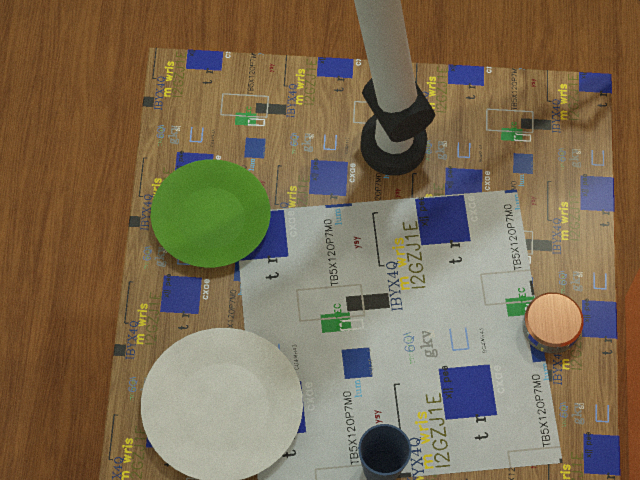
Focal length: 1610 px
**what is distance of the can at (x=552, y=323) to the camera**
2.31 metres

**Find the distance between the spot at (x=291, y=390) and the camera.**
2.28 metres

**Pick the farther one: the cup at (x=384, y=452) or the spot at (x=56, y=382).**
the spot at (x=56, y=382)

